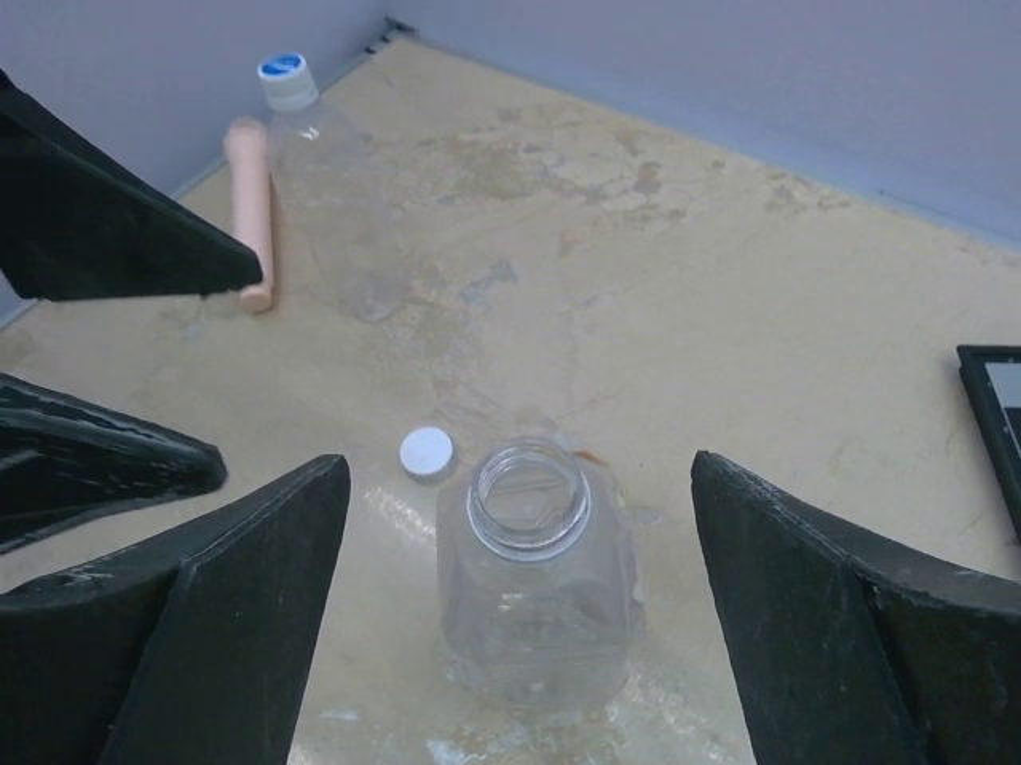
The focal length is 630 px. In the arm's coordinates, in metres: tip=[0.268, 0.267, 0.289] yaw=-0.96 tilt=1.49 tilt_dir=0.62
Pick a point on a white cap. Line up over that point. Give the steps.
White cap: at (289, 83)
Where the gripper would land: (566, 683)
Error right in the image ≈ -0.145 m
Error up in the image ≈ 0.290 m
Image right, in the arm's axes = (cos(yaw), sin(yaw)) = (cos(-0.96), sin(-0.96)) = (0.574, -0.819)
Image up, in the arm's axes = (-sin(yaw), cos(yaw)) = (0.819, 0.574)
Move = error right × image right + error up × image up = -0.145 × (0.574, -0.819) + 0.290 × (0.819, 0.574) = (0.154, 0.285) m
New position = tip + move = (0.268, 0.267) + (0.154, 0.285) = (0.422, 0.552) m
Distance to move = √(0.154² + 0.285²) = 0.324 m
Already lined up (within 0.02 m)? 0.324 ≥ 0.02, so no
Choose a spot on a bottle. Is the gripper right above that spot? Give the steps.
Bottle: at (321, 168)
Where the gripper would land: (566, 683)
Error right in the image ≈ -0.146 m
Error up in the image ≈ 0.290 m
Image right, in the arm's axes = (cos(yaw), sin(yaw)) = (cos(-0.96), sin(-0.96)) = (0.574, -0.819)
Image up, in the arm's axes = (-sin(yaw), cos(yaw)) = (0.819, 0.574)
Move = error right × image right + error up × image up = -0.146 × (0.574, -0.819) + 0.290 × (0.819, 0.574) = (0.154, 0.286) m
New position = tip + move = (0.268, 0.267) + (0.154, 0.286) = (0.422, 0.553) m
Distance to move = √(0.154² + 0.286²) = 0.325 m
Lined up (within 0.02 m)? 0.325 ≥ 0.02, so no
